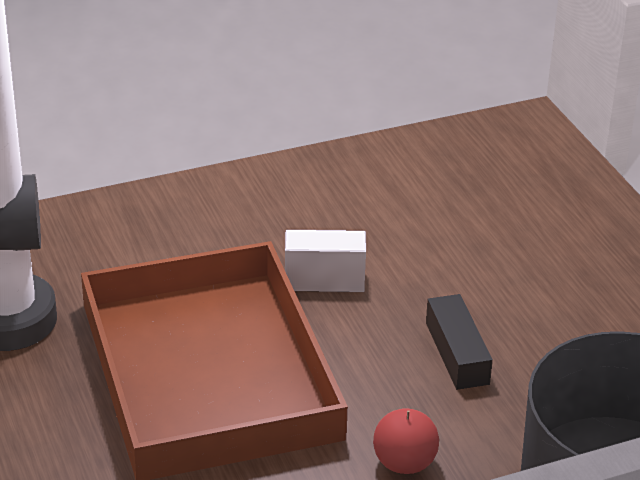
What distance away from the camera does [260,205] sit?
1.991 m

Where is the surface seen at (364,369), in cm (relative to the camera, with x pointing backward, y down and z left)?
(-175.6, 13.9, -4.8)

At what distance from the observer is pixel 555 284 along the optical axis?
187.9cm

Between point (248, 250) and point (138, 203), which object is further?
point (138, 203)

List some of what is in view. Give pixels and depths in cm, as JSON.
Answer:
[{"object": "tray", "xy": [210, 361], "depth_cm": 175.7}]

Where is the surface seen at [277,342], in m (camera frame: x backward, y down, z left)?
(-1.784, 0.112, 0.046)

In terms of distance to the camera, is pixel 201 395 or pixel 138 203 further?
pixel 138 203

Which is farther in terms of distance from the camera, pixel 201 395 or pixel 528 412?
pixel 201 395

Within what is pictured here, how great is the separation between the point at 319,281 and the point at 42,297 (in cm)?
30.9

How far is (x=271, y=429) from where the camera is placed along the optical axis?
1.628 meters

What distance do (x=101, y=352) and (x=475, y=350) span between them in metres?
0.395

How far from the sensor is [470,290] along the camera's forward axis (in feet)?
6.127

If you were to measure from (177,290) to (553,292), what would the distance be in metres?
0.427

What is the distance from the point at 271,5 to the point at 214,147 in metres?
0.669

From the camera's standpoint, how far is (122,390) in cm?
165.3

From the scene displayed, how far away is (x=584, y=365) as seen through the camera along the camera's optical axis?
5.417 feet

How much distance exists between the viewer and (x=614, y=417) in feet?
5.569

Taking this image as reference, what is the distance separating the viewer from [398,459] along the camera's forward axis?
1.598 metres
